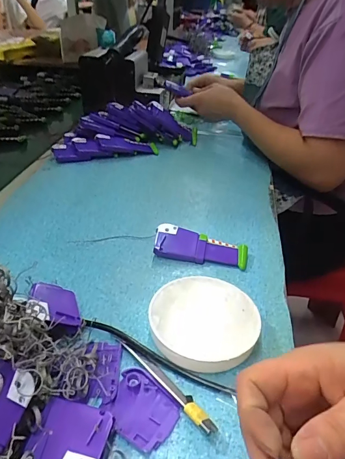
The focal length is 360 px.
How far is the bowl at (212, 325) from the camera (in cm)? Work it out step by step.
Edge pixels: (148, 323), (261, 323)
Real size ~ 11.2 cm
Size in the image = 261 - 148 = 113 px
Distance from the camera = focal length * real size / size in the image = 360 * 11.2 / 113 = 35.7 cm
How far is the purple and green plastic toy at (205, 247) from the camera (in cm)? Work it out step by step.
Edge pixels: (155, 238), (248, 255)
Real size ~ 12.3 cm
Size in the image = sqrt((248 - 155)**2 + (255 - 238)**2) = 95 px
Distance from the camera = focal length * real size / size in the image = 360 * 12.3 / 95 = 46.6 cm
